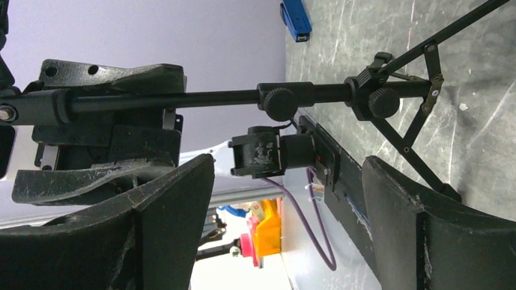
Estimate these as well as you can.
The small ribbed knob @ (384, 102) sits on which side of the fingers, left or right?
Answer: The small ribbed knob @ (384, 102)? right.
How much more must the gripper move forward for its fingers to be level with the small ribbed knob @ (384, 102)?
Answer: 7.5 centimeters.
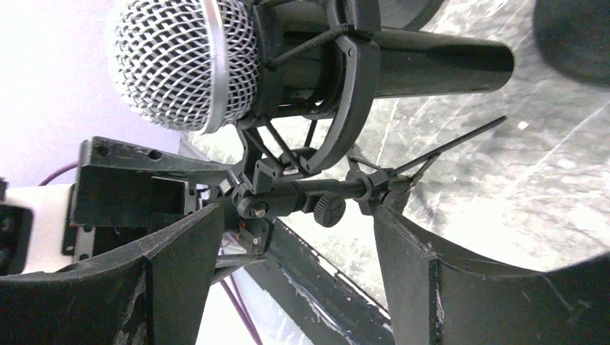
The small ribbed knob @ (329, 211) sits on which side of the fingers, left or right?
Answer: The small ribbed knob @ (329, 211)? right.
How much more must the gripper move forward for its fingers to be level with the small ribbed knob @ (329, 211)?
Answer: 2.4 centimeters.
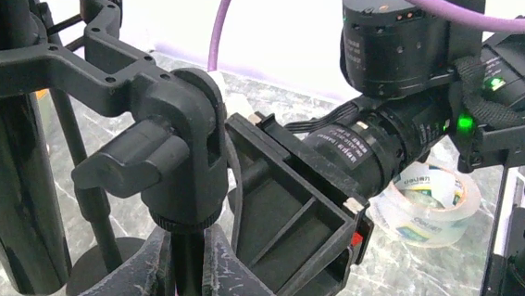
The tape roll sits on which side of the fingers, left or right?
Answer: The tape roll? right.
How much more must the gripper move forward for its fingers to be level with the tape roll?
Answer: 16.4 centimeters.
